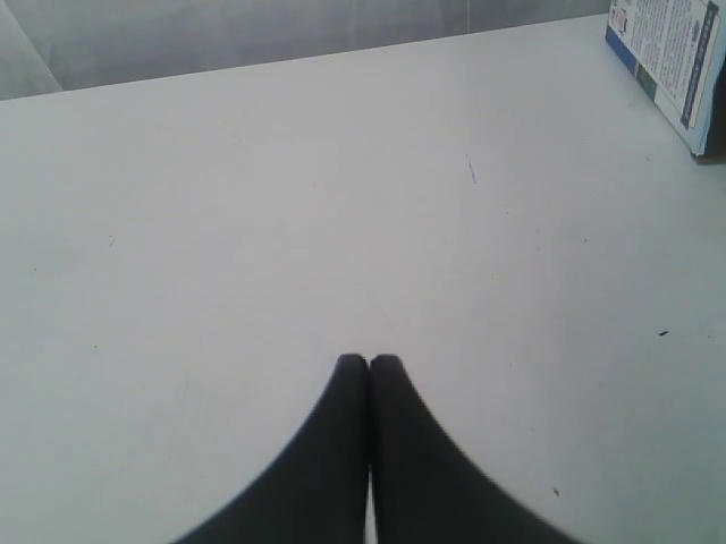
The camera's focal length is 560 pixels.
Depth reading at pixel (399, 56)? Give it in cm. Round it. approximately 66 cm
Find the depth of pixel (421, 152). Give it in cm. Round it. approximately 53 cm
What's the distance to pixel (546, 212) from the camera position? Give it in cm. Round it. approximately 45 cm
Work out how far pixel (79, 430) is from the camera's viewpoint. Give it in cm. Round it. approximately 37 cm
